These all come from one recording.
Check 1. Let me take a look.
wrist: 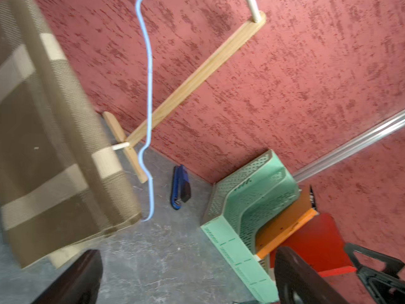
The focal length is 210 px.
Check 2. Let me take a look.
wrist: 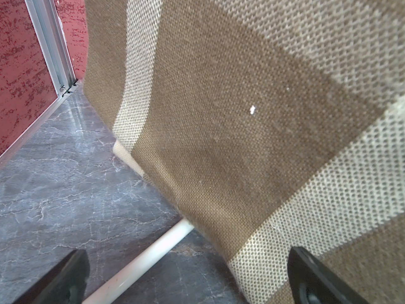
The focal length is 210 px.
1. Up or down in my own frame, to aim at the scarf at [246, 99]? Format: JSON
{"estimate": "up"}
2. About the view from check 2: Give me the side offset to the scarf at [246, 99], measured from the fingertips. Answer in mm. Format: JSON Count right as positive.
{"right_mm": 30}
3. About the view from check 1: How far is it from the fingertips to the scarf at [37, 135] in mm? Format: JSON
{"estimate_mm": 260}
